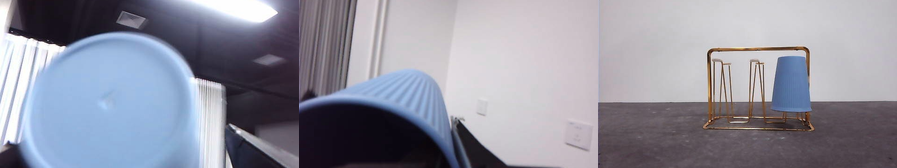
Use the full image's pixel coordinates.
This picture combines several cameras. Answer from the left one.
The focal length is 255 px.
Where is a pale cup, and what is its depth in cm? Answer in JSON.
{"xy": [107, 116], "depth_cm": 8.6}
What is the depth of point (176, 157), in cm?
7.9
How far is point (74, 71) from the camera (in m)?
0.096
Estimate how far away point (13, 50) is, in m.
2.699
